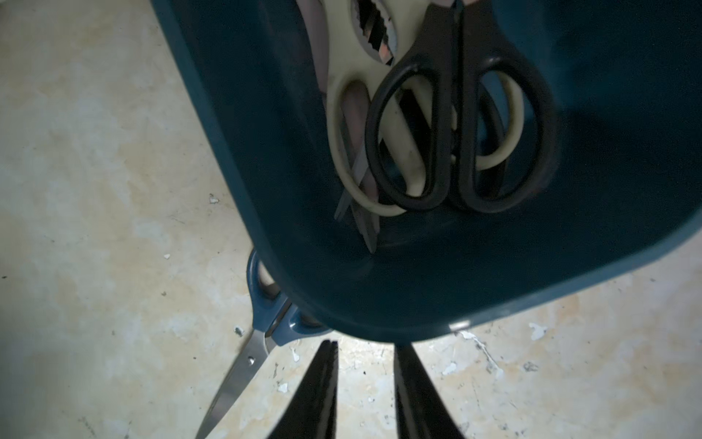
### How far is the fingertip position from the dark-blue-handled scissors located at (281, 325)? Roughly is fine.
Straight-line range from the fingertips to the dark-blue-handled scissors located at (281, 325): 0.07 metres.

